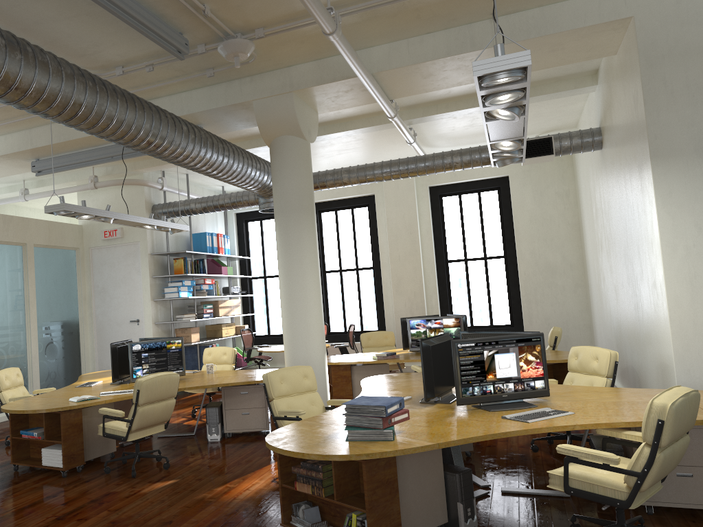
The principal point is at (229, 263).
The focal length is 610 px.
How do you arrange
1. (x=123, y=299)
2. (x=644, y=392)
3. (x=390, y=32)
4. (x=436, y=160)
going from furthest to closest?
(x=123, y=299)
(x=436, y=160)
(x=390, y=32)
(x=644, y=392)

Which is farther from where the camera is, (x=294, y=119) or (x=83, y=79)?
(x=294, y=119)

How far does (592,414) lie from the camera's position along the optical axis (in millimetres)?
4284

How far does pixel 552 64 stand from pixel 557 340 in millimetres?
4202

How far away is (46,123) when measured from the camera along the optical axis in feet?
28.5

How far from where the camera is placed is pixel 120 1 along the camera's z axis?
5109mm

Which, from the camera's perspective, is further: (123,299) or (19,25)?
(123,299)

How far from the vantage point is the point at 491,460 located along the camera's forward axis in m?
5.92

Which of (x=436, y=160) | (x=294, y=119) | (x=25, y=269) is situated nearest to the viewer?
(x=294, y=119)

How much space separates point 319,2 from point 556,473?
3.83m

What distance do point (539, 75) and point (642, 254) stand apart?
9.65ft

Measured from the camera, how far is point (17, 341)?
1067 cm

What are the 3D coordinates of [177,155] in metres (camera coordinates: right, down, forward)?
(-0.58, -1.19, 6.70)

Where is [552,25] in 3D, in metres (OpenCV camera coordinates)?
(3.19, -2.35, 6.03)

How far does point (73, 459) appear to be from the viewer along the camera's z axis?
642cm

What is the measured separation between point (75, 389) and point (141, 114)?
375 cm

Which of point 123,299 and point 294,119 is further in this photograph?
point 123,299

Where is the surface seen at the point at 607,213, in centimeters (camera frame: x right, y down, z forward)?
(520, -69, 837)

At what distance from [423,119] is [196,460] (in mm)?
6027

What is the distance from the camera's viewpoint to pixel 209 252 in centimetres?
1301

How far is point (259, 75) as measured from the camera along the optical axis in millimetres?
7354

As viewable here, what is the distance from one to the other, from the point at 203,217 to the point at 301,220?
6813 mm

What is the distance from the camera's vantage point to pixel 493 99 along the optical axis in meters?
3.86
